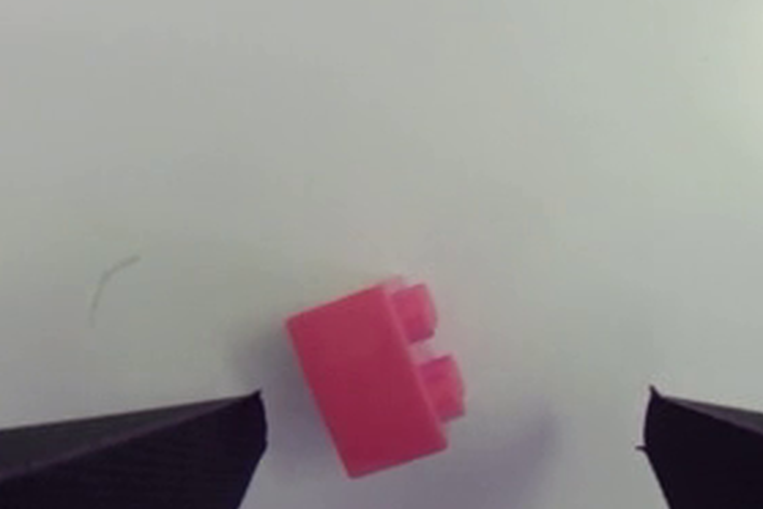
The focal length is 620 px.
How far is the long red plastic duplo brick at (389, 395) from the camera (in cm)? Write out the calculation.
Real span ≈ 3.0 cm
Opposite edges: (352, 296), (412, 457)
Apparent span = √((412 − 352)² + (457 − 296)²) = 172 px
Depth = focal length × real span / apparent span = 620 × 3.0 / 172 = 10.8 cm
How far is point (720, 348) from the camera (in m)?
0.134
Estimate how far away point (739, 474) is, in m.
0.078
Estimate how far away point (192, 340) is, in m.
0.137
